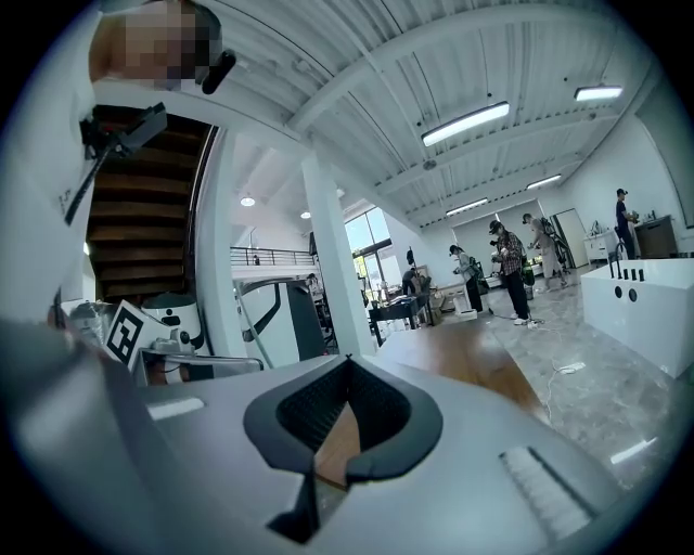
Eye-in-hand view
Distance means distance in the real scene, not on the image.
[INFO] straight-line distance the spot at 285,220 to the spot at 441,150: 24.0 feet
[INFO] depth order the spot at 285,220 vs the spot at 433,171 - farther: the spot at 285,220
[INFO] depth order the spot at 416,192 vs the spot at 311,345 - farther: the spot at 416,192
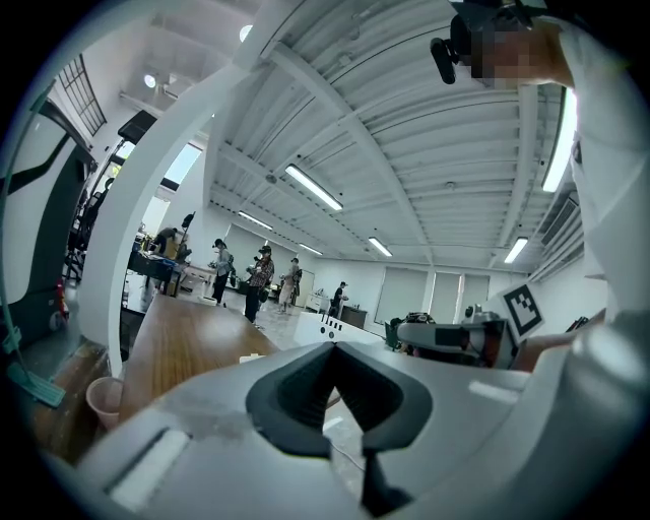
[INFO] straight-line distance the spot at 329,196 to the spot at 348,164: 2.0 feet
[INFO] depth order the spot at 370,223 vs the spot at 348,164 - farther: the spot at 370,223
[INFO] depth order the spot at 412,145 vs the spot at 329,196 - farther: the spot at 329,196
